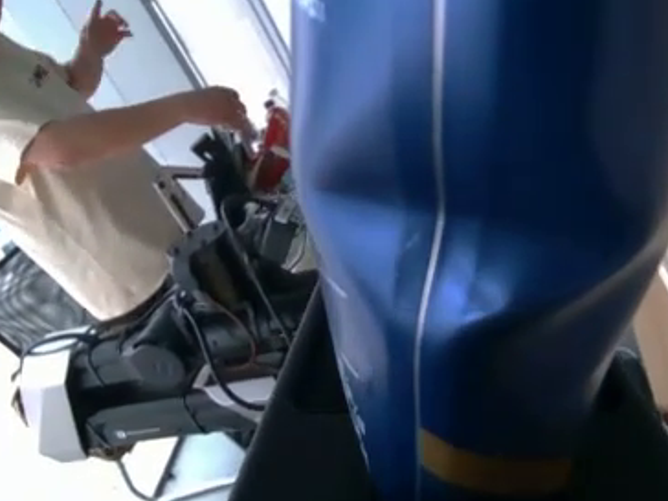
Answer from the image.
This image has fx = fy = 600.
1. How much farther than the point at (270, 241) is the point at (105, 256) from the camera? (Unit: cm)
69.3
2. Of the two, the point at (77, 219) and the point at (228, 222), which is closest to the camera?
point at (228, 222)
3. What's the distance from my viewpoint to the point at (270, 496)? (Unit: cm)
6.9
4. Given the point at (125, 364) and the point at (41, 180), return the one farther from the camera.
point at (41, 180)
